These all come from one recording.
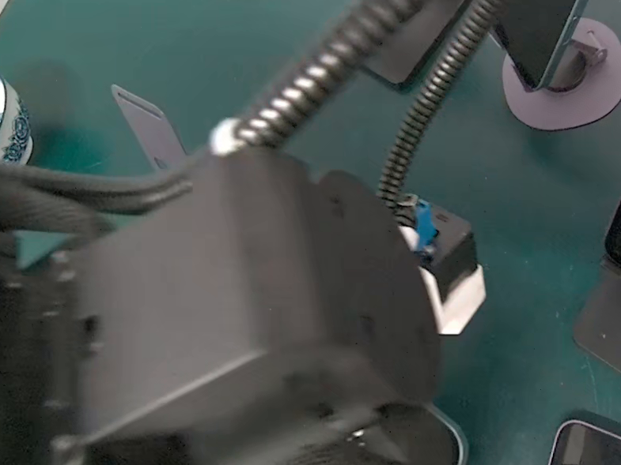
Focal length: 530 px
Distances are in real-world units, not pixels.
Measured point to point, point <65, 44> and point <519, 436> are 58.0 cm apart.
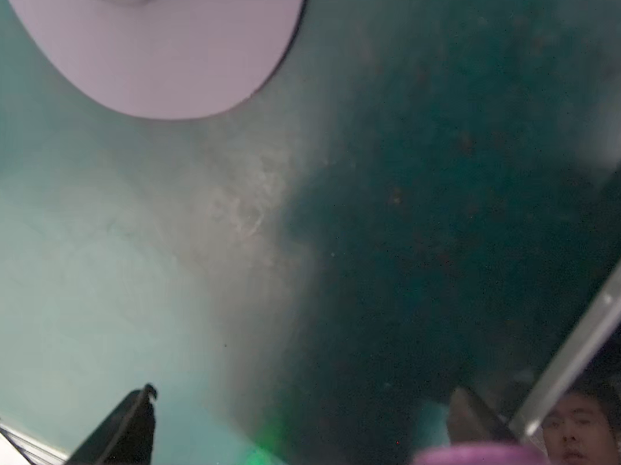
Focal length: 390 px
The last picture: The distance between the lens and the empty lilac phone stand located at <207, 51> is 7.5 cm.
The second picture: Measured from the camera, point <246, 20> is 6.8 cm away.
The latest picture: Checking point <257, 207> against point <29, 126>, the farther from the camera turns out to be point <29, 126>.
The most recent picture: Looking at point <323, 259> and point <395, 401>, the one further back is point <395, 401>.
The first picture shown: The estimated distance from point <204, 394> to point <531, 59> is 27.6 cm.
